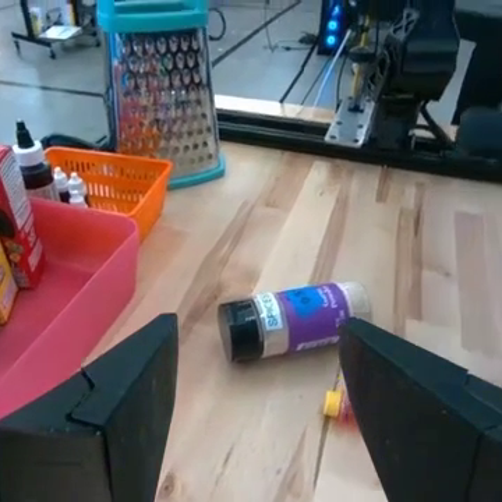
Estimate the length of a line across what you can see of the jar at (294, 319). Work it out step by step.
Real span ≈ 4.6 cm
Opposite edges: (288, 289), (301, 350)
Span in the image = √((301 − 288)² + (350 − 289)²) = 62 px
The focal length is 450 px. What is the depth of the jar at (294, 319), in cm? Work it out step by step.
Depth = focal length × real span / span in the image = 450 × 4.6 / 62 = 33.4 cm
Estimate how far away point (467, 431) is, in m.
0.06
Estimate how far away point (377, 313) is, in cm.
38.8
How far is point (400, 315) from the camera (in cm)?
38.5
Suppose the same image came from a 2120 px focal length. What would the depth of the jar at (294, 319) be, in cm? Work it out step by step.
Depth = focal length × real span / span in the image = 2120 × 4.6 / 62 = 157.3 cm
